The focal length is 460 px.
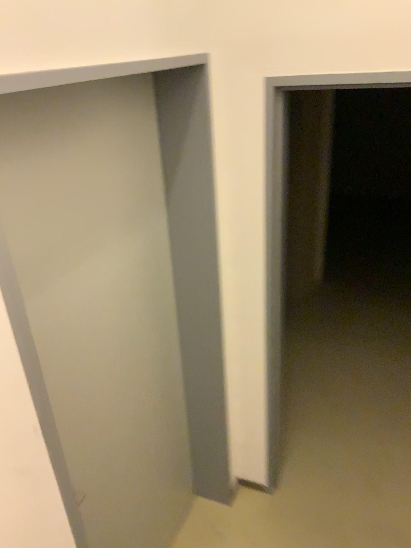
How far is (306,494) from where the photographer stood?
2.43 m

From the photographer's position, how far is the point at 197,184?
1683 millimetres

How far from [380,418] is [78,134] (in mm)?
2531

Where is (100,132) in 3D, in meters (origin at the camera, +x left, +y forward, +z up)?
(0.30, 1.32, 0.41)

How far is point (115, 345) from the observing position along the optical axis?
1.53 meters

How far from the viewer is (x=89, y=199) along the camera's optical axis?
51.9 inches

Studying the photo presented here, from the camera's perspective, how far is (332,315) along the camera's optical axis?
3969mm

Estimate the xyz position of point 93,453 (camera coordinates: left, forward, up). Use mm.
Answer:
(371, 1537, -596)

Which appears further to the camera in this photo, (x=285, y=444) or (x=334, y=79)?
(x=285, y=444)

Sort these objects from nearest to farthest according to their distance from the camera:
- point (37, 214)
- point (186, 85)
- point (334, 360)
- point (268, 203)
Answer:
point (37, 214)
point (186, 85)
point (268, 203)
point (334, 360)

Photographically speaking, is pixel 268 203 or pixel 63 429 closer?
pixel 63 429

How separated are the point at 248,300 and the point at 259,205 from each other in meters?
0.43

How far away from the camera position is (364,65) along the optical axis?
1.43 meters

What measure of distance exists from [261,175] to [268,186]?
5 centimetres

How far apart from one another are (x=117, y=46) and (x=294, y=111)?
8.75 ft

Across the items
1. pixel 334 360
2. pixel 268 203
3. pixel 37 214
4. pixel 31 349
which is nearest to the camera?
pixel 31 349

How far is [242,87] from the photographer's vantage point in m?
1.60

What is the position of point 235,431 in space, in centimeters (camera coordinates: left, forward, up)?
(-15, 234, -80)

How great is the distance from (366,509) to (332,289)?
2.30 metres

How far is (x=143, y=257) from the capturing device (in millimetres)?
1638

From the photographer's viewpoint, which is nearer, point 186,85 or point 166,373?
point 186,85

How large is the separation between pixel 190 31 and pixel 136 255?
732mm

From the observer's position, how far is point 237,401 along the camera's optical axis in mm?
2256
